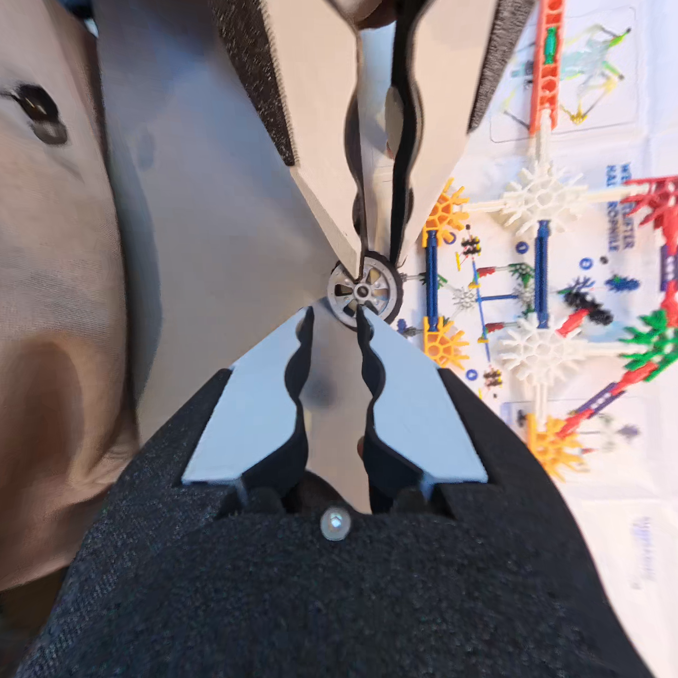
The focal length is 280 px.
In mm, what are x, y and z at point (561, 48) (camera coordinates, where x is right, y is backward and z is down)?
(108, -138, -141)

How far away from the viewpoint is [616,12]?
0.462ft

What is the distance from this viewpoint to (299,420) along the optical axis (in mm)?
76

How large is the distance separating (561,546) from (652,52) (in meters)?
0.230

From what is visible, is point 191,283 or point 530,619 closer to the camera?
point 530,619

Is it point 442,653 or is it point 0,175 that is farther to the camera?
point 0,175

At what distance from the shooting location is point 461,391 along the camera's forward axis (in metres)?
0.086

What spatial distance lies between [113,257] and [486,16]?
185 mm

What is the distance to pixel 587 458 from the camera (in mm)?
155

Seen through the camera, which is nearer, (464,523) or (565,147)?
(464,523)

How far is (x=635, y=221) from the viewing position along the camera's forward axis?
146 mm

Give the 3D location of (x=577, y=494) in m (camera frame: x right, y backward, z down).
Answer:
(0.131, -0.156, 0.086)

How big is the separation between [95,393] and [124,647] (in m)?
0.154

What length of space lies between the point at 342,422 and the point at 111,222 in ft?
0.554

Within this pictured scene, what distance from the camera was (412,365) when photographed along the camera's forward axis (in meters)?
0.096

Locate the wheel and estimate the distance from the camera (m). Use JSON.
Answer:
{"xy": [363, 291], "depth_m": 0.160}

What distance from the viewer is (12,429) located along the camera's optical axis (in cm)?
12.9

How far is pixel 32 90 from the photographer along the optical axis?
0.423 feet
